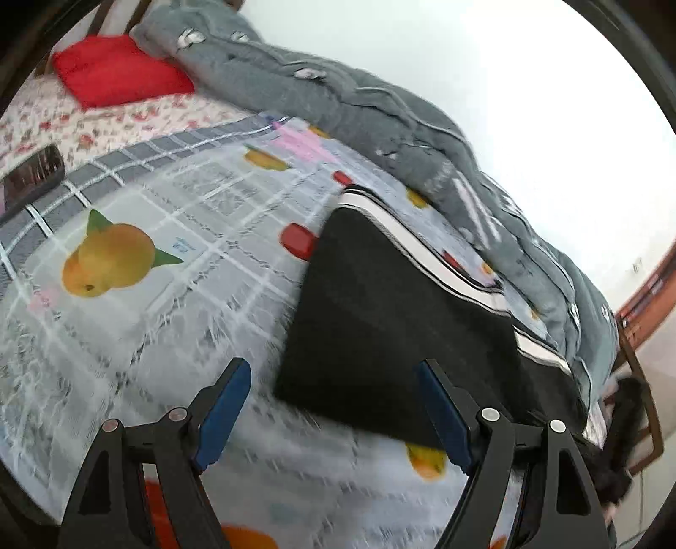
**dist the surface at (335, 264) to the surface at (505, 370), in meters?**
about 0.221 m

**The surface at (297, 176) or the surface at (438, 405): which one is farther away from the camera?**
the surface at (297, 176)

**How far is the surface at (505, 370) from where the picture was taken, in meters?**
about 0.235 m

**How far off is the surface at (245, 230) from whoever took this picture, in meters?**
about 0.190 m

